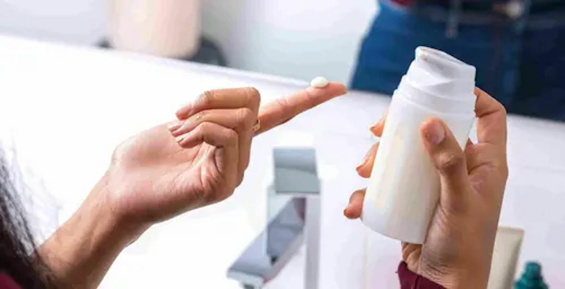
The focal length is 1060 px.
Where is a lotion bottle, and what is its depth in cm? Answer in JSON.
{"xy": [406, 150], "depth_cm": 77.9}
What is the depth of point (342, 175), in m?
1.05
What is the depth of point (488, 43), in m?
1.01
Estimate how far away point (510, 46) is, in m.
1.01
